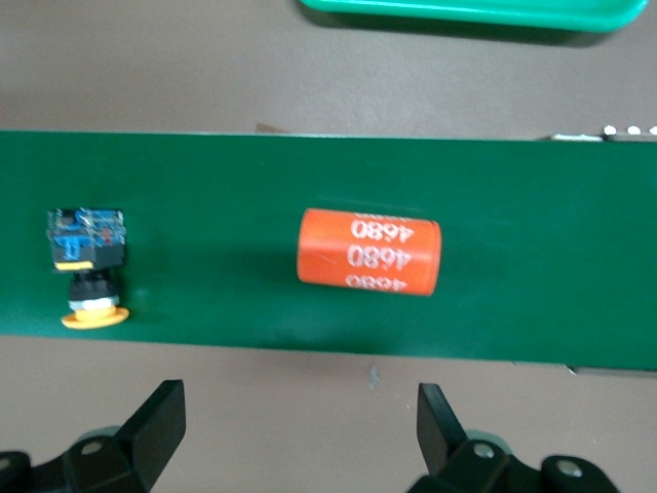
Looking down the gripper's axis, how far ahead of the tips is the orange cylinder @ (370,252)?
Roughly 5.2 centimetres
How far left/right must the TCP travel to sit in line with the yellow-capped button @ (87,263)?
Left: 14.9 centimetres
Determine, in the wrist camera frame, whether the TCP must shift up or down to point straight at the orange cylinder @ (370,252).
Up
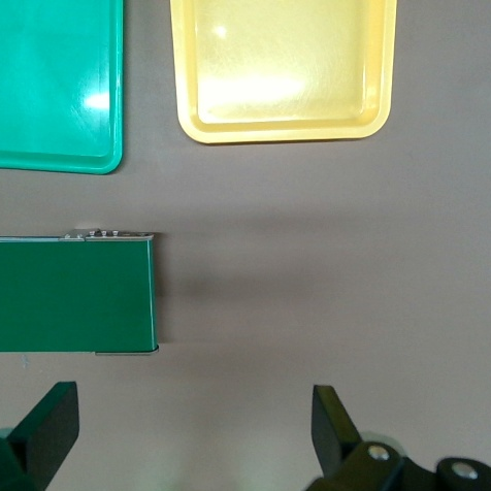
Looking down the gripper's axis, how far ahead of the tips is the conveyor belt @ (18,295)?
Roughly 34.1 centimetres
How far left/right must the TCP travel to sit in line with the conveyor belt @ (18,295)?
Left: 25.0 centimetres
